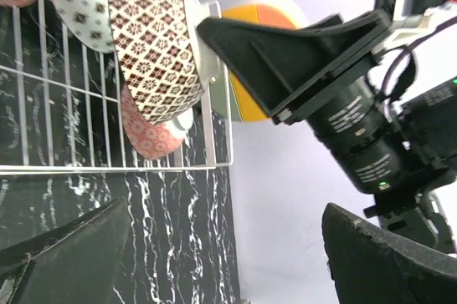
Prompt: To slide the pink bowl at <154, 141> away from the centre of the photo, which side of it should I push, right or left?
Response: Right

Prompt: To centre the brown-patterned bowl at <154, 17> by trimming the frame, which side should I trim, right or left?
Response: Right

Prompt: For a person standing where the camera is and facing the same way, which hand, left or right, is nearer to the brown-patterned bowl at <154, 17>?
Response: Left

